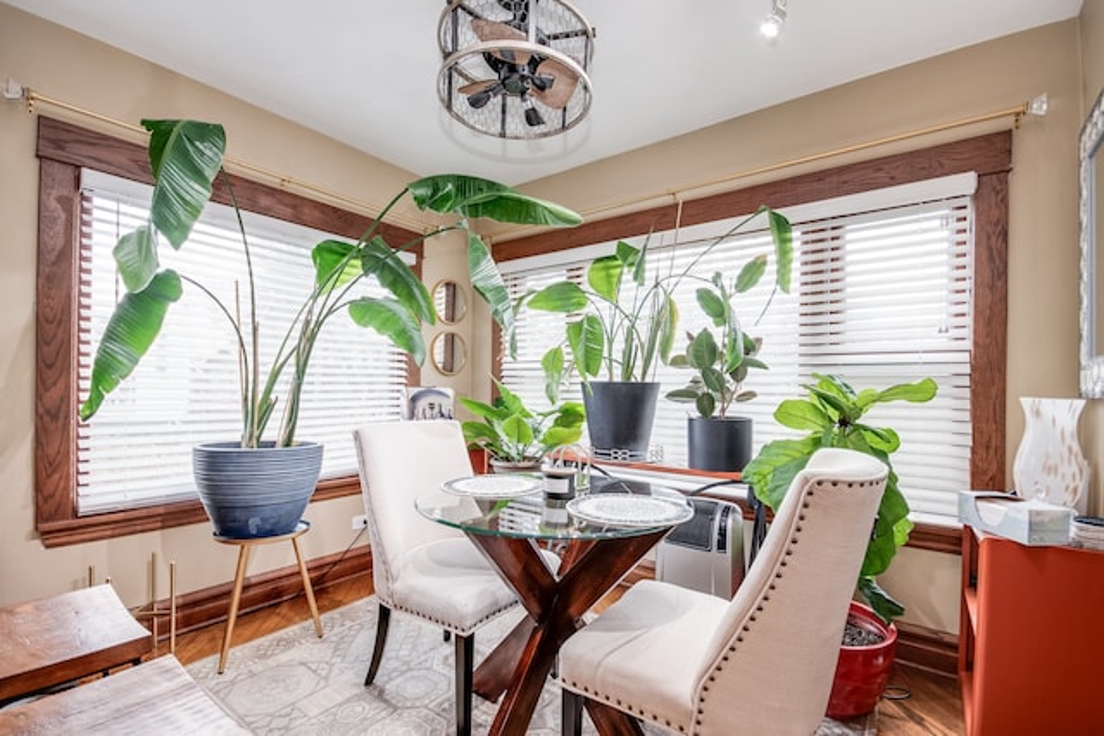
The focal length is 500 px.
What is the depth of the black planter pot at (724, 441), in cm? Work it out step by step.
Edge pixels: (687, 444), (753, 444)
Real size ≈ 29.8 cm
Apparent size = 753 - 687 = 66 px
Distance from the camera = focal length × real size / apparent size = 500 × 29.8 / 66 = 225.8 cm
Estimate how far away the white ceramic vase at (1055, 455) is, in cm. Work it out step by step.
Edge pixels: (1076, 398), (1076, 513)
Real size ≈ 36.6 cm
Apparent size = 513 - 398 = 115 px
Distance from the camera = focal length × real size / apparent size = 500 × 36.6 / 115 = 159.1 cm
